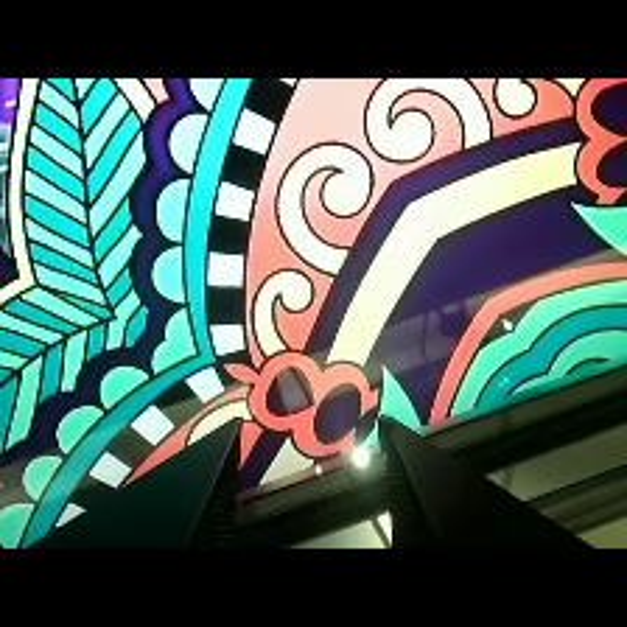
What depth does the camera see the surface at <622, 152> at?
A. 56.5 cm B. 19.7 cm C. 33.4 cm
C.

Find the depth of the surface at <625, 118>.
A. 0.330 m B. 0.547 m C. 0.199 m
A.

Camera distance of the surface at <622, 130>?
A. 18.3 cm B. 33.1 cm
B.

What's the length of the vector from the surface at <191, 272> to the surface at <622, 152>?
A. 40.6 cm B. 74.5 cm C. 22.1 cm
C.

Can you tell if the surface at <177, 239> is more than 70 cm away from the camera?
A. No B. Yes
A.

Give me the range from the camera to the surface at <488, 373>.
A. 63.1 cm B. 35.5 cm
B.

